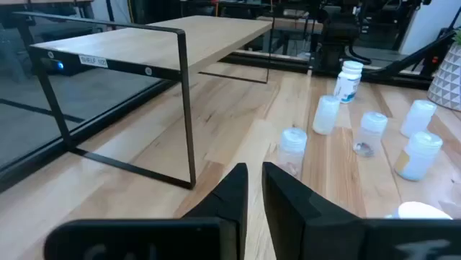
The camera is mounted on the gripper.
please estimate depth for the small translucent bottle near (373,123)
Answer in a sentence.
Looking through the camera, the small translucent bottle near (373,123) is about 33.4 centimetres away.
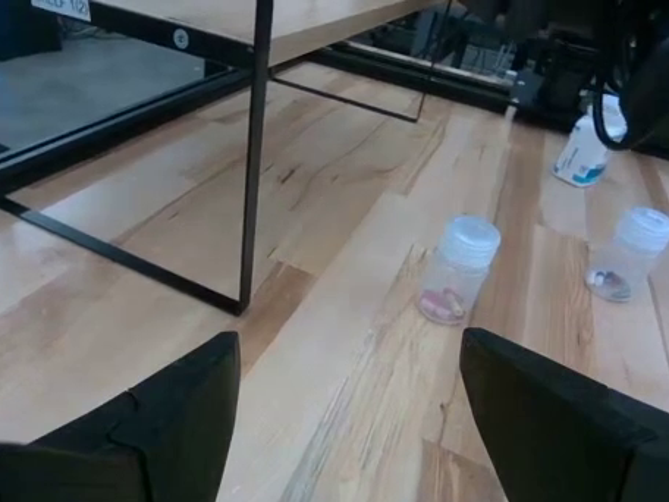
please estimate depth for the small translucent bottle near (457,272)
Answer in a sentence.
Looking through the camera, the small translucent bottle near (457,272) is about 27.4 centimetres away.
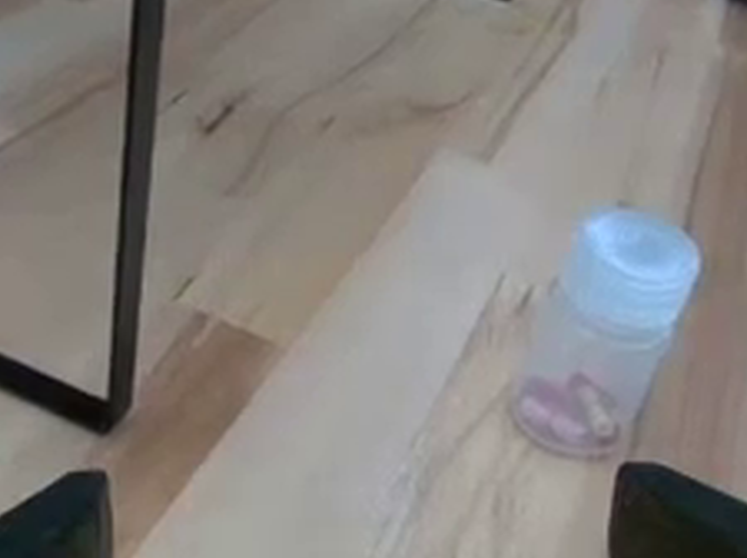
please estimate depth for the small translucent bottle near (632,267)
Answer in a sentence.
Looking through the camera, the small translucent bottle near (632,267) is about 26.7 centimetres away.
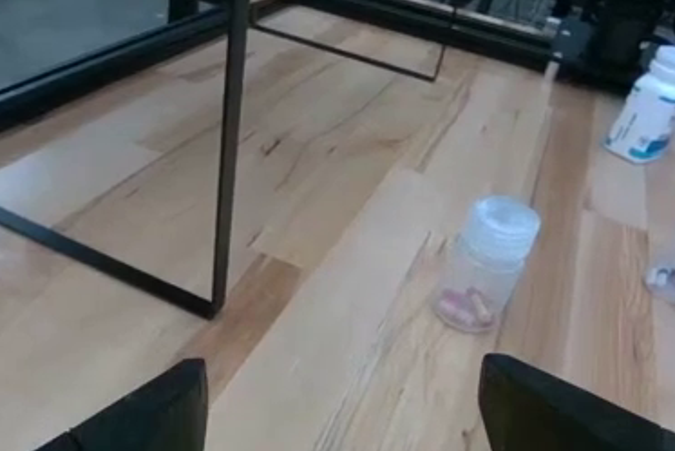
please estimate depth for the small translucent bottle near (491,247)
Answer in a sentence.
Looking through the camera, the small translucent bottle near (491,247) is about 26.4 centimetres away.
